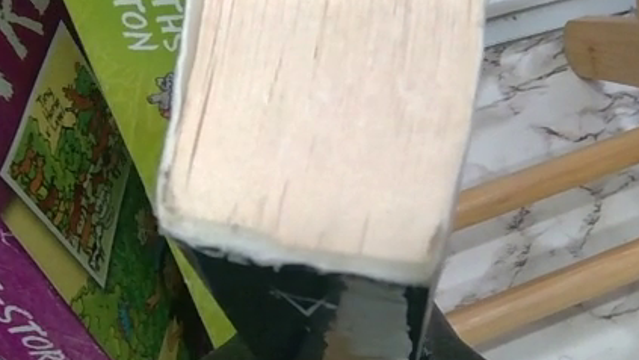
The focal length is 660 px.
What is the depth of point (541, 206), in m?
0.31
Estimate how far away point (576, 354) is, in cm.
28.2
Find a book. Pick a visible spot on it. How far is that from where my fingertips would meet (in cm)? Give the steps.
Where the fingertips would meet: pixel (349, 299), depth: about 14.9 cm
Book: pixel (328, 73), depth: about 5.6 cm
Ahead = object depth - fingertip depth = 5.6 - 14.9 = -9.3 cm
Right of the fingertips: about 0.2 cm
Down from the fingertips: about -3.1 cm
Straight-line distance = sqrt(ahead^2 + right^2 + down^2) = sqrt((-9.3)^2 + 0.2^2 + (-3.1)^2) = 9.8 cm
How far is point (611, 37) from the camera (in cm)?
30.4
